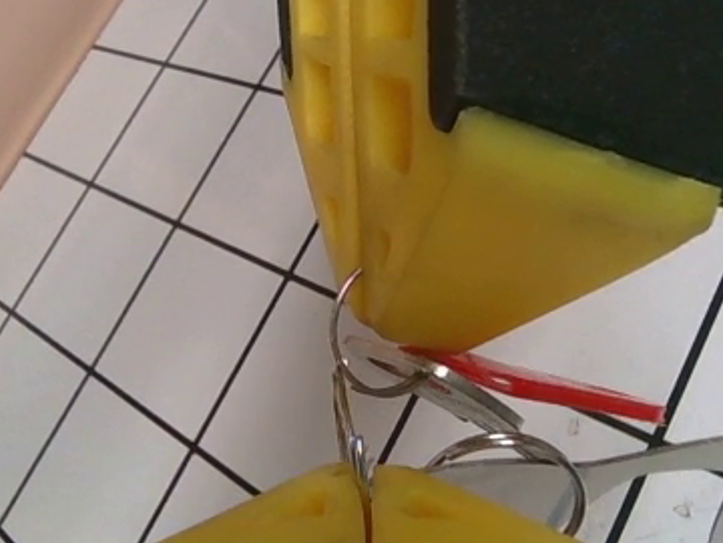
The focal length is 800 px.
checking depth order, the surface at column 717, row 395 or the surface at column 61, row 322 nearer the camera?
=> That would be the surface at column 717, row 395.
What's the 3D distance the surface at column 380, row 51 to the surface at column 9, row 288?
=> Approximately 52.0 cm.
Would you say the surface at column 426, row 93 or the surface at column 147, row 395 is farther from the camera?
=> I think the surface at column 147, row 395.
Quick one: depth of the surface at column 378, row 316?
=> I'd estimate 9.5 cm.
